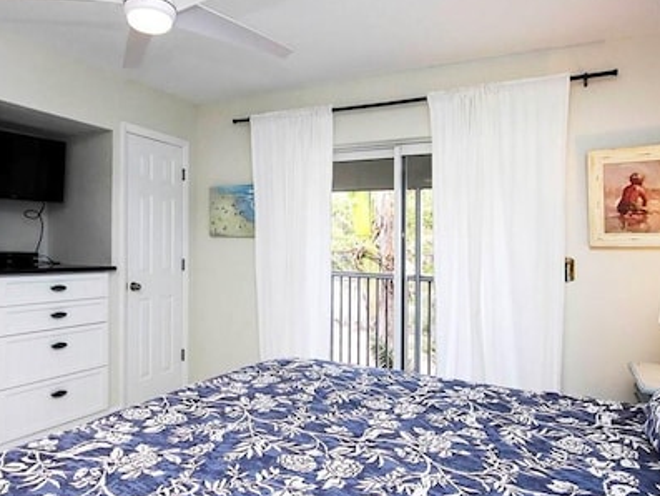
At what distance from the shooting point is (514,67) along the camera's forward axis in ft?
11.1

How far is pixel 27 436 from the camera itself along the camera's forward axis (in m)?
2.86

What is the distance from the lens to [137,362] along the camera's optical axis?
3684mm

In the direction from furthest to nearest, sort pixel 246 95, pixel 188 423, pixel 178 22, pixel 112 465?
1. pixel 246 95
2. pixel 178 22
3. pixel 188 423
4. pixel 112 465

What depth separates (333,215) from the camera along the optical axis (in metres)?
3.91

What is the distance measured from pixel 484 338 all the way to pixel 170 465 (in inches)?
98.4

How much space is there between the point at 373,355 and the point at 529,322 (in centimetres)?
132

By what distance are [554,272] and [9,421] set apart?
341cm

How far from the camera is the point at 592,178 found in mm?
3202

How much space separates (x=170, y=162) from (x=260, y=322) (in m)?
1.52

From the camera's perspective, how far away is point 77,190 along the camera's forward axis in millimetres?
3661

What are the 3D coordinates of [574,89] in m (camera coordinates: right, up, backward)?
(1.46, 0.96, -3.26)

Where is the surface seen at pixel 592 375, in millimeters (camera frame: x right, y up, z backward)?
(1576, -780, -3217)

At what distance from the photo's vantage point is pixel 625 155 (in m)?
3.13

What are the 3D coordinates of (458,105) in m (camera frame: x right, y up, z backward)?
(0.82, 0.93, -3.44)

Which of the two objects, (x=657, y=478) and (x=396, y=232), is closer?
(x=657, y=478)

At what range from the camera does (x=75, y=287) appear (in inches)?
125

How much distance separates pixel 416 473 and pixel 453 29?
256 cm

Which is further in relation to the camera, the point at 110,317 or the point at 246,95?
the point at 246,95

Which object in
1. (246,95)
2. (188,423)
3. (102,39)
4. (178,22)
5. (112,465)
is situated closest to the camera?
(112,465)

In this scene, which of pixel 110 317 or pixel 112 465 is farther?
pixel 110 317

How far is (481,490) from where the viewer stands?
47.0 inches

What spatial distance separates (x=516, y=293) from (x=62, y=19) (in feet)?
10.2
